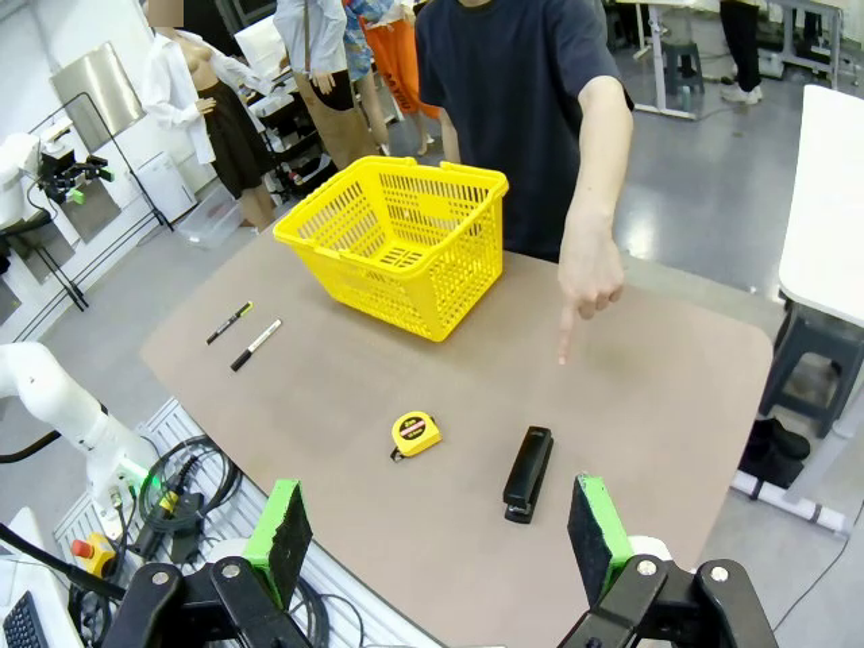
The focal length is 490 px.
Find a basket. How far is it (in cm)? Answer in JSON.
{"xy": [400, 236], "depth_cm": 98.9}
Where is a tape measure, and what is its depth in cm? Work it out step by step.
Location: (415, 431)
Edges: (395, 442), (434, 423)
Size in pixels = √((434 − 395)² + (442 − 423)²) = 43 px
Physical size ≈ 5.9 cm
Depth = focal length × physical size / size in pixels = 490 × 5.9 / 43 = 67.2 cm
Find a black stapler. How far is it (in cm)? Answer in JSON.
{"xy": [529, 466], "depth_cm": 56.3}
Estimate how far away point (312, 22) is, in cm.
175.5
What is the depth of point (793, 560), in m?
1.057
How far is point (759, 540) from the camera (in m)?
1.142
